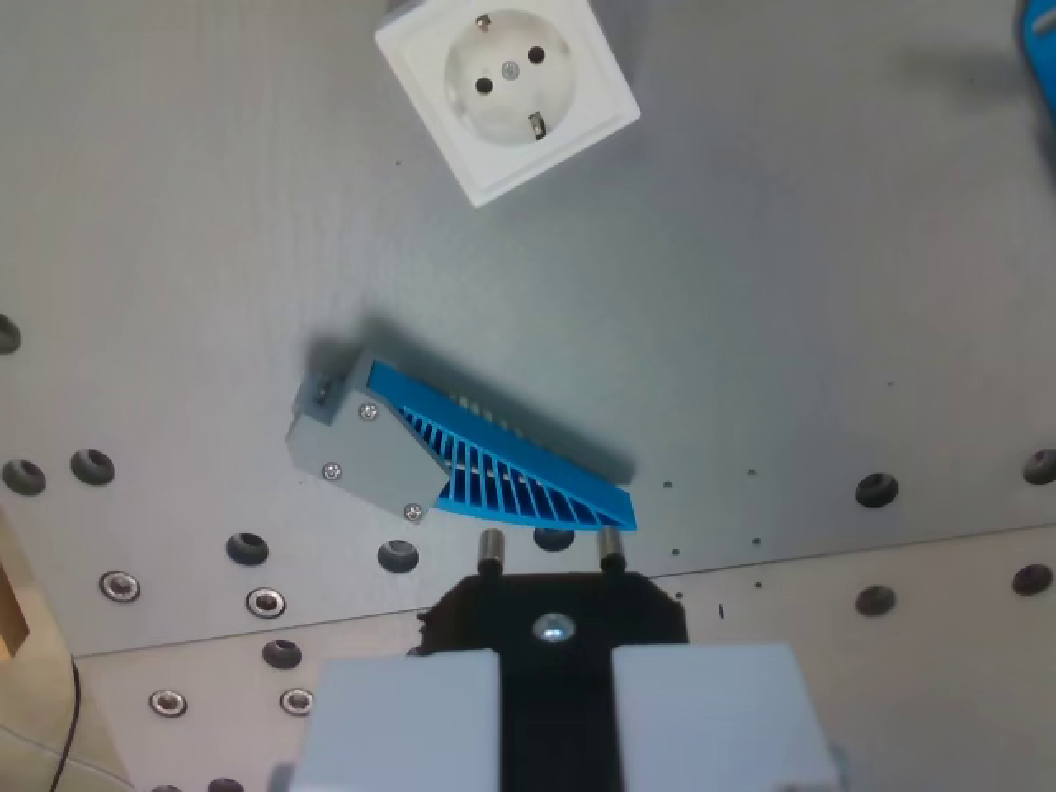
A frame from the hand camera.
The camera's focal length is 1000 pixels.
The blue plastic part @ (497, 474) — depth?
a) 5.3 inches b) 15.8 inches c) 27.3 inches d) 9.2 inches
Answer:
b
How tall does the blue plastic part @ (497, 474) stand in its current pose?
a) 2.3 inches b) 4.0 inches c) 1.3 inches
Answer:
c
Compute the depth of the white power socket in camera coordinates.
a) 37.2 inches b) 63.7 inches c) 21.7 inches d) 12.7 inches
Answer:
d
